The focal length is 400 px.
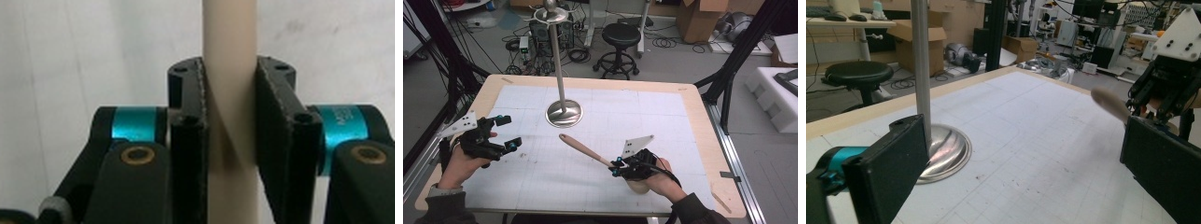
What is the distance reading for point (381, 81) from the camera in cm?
19.1

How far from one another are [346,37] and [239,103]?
12.8 cm

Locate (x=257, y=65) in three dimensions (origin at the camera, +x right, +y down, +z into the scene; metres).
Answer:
(0.015, -0.011, 0.097)

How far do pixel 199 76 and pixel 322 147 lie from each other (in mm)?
33

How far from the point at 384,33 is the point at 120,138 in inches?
6.65

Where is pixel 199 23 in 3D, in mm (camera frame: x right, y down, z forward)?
(1, -47, 206)

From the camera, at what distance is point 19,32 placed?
20.6 cm

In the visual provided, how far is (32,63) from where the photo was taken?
0.653 ft

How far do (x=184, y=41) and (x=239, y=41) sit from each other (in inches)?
4.44

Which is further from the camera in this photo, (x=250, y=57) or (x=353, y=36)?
(x=353, y=36)

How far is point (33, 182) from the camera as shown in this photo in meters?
0.176

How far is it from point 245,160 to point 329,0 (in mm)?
144

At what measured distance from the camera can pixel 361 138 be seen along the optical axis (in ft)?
0.253

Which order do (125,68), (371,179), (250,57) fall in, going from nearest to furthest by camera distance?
(371,179) < (250,57) < (125,68)

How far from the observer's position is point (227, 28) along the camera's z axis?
9.1 centimetres

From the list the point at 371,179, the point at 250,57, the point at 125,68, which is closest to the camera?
the point at 371,179

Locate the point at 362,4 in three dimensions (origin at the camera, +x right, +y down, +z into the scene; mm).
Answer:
(87, -57, 208)

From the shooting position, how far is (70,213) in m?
0.066

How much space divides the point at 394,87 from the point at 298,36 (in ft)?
0.167

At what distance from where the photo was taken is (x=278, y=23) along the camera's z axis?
205 mm

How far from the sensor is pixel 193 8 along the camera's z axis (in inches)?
8.22

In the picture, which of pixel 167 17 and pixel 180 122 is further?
pixel 167 17

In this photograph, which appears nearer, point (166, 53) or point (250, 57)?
point (250, 57)
